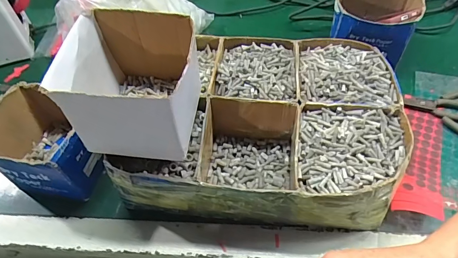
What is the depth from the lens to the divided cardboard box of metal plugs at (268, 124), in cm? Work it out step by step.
Edges: (105, 159), (402, 178)
True size across the view ≈ 45.5 cm
Apparent size = √((402 - 105)² + (178 - 159)²) = 298 px
Focal length ≈ 340 px
Depth = focal length × true size / apparent size = 340 × 45.5 / 298 = 51.9 cm
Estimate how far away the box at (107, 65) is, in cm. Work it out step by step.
Edges: (40, 84), (201, 84)
True size across the view ≈ 19.7 cm
Apparent size = 201 - 40 = 161 px
Depth = focal length × true size / apparent size = 340 × 19.7 / 161 = 41.6 cm
